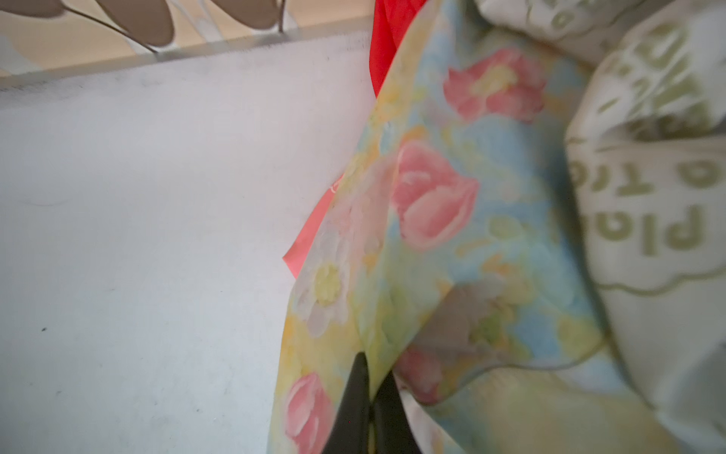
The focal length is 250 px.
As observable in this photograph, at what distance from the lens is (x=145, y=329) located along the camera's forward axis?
226mm

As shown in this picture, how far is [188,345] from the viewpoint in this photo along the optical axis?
22.0 cm

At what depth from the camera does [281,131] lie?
10.24 inches

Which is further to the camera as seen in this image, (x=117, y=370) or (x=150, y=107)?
(x=150, y=107)

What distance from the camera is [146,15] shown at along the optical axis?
0.277 m

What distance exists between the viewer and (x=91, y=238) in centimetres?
25.0

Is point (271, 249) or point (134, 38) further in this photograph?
point (134, 38)

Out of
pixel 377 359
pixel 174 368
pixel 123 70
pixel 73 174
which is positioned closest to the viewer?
pixel 377 359

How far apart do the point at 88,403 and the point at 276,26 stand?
0.389 m

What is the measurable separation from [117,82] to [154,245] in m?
0.194

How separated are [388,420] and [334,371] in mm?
34

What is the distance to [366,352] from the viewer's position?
85mm

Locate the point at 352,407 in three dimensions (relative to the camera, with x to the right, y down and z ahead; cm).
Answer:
(-0.4, 4.5, 6.5)

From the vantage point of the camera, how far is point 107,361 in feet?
0.732

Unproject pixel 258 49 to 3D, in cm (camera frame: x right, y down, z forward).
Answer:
(-12.4, -17.9, 28.4)

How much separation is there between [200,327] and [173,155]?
6.50 inches

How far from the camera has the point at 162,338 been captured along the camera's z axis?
0.223 meters

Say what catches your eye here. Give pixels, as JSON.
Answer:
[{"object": "cloth", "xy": [432, 235]}]
